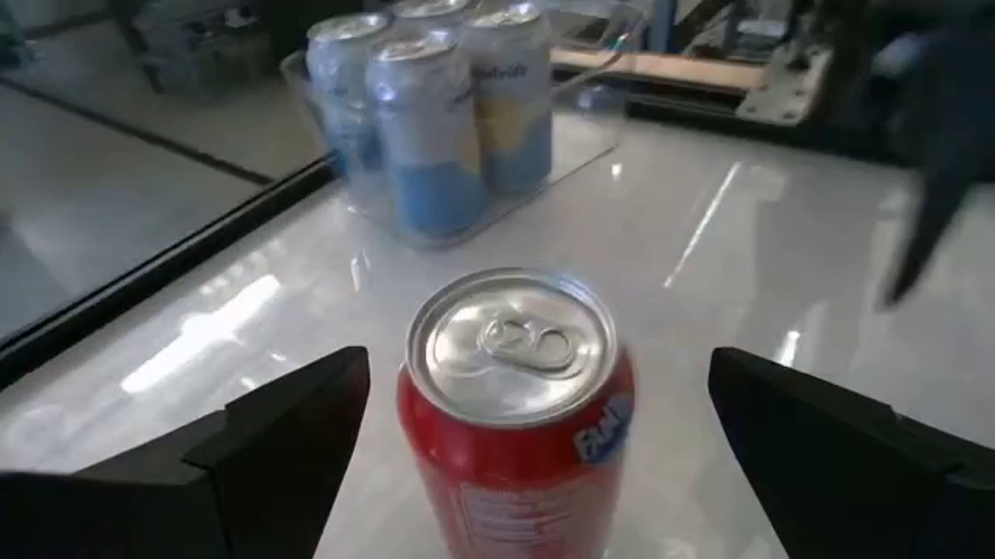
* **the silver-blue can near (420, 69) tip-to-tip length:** 0.125 m
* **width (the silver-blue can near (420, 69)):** 0.059 m
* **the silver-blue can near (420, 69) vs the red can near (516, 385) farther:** the silver-blue can
